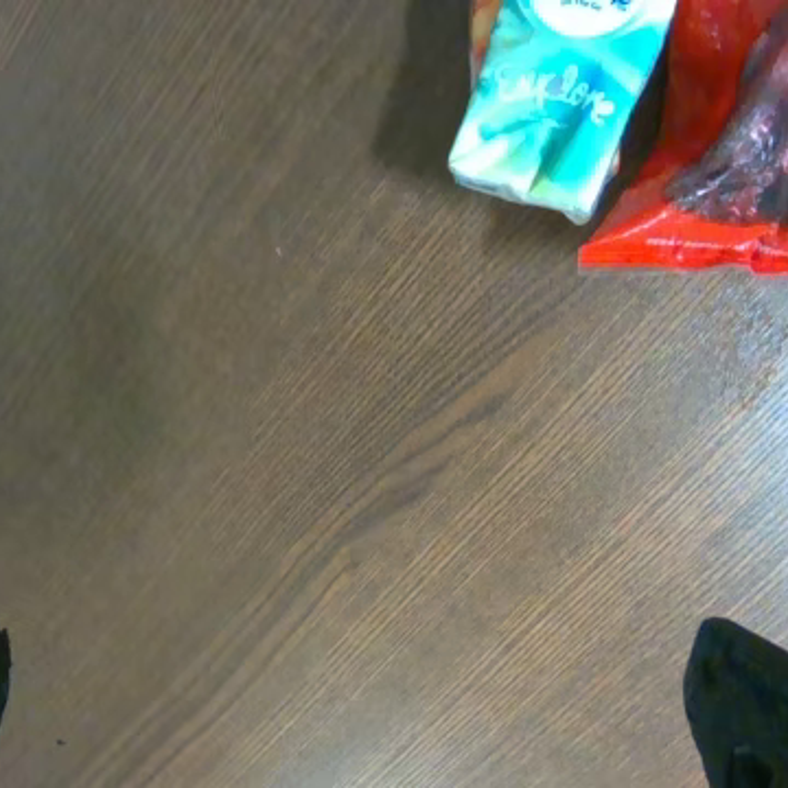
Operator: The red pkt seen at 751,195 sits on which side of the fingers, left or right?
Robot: Right!
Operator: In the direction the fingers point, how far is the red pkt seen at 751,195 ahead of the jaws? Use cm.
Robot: That'd be 15.6 cm.
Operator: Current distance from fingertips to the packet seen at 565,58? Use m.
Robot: The packet seen at 565,58 is 0.213 m away.
